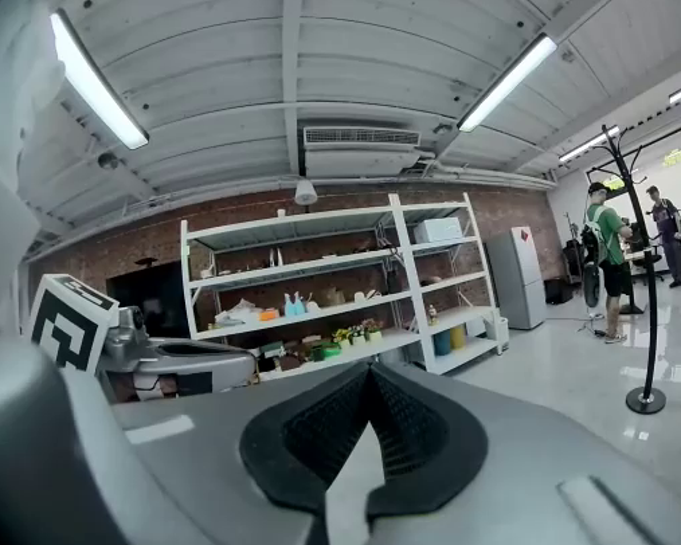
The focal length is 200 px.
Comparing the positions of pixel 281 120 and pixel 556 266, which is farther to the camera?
pixel 556 266

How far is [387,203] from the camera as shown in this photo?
2.517 meters

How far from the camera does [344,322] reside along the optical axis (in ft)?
7.312

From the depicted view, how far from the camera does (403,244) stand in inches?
69.27

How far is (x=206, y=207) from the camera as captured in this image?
2.235 meters

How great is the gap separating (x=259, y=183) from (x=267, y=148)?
400 millimetres

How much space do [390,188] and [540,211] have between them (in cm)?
368.4

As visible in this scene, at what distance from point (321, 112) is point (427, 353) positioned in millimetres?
2498

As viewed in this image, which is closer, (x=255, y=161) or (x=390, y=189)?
(x=255, y=161)

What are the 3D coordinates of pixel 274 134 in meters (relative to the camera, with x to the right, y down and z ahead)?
(-0.722, -1.416, 1.877)

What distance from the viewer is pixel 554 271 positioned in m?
2.891

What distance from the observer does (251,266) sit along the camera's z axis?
7.177 ft

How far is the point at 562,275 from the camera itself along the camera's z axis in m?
2.924

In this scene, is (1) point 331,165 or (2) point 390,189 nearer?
(1) point 331,165

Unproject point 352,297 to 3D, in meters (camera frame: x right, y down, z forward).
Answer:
(0.133, 0.282, 2.289)

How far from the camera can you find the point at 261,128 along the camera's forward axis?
68.89 inches

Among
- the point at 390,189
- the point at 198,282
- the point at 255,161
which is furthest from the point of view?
the point at 390,189

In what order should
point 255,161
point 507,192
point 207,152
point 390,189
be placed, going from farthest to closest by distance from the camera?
1. point 507,192
2. point 390,189
3. point 255,161
4. point 207,152

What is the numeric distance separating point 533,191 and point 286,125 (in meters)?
4.992

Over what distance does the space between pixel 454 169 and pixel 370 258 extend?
1857mm

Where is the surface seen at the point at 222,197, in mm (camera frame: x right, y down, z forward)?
(-1445, -885, 2272)

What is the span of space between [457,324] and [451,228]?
99.4 cm

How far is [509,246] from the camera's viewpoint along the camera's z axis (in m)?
2.154
